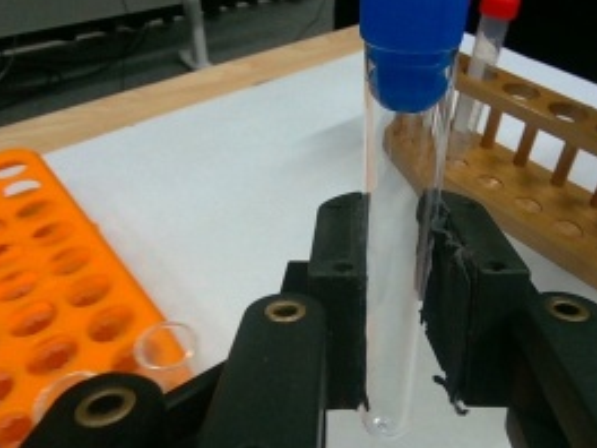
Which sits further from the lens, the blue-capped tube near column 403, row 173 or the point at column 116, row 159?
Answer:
The point at column 116, row 159.
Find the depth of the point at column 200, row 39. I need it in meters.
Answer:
1.772 m.
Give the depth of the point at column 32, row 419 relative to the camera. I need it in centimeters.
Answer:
17.8 cm.
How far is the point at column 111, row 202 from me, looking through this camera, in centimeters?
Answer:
33.8 cm.
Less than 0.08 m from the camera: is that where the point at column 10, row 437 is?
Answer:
No.
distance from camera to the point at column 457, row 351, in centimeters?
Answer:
7.8 cm.
